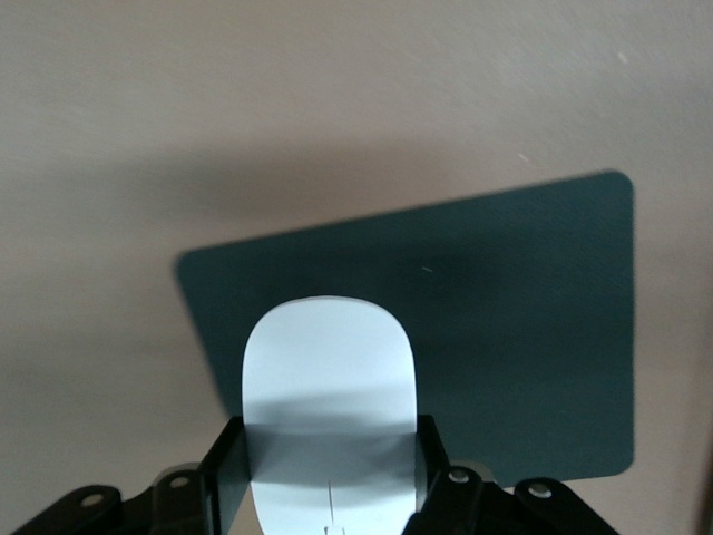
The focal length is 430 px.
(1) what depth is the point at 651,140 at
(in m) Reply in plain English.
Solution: Roughly 0.175 meters.
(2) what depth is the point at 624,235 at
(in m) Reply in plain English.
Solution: Estimated at 0.189 meters.
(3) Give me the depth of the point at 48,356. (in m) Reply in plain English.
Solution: 0.226 meters from the camera.
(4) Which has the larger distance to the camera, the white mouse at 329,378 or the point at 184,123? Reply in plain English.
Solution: The point at 184,123.
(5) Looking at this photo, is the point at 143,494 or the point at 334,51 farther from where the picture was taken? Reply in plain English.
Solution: The point at 334,51 lies farther out.
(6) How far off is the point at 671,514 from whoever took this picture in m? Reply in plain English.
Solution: 0.240 meters or so.
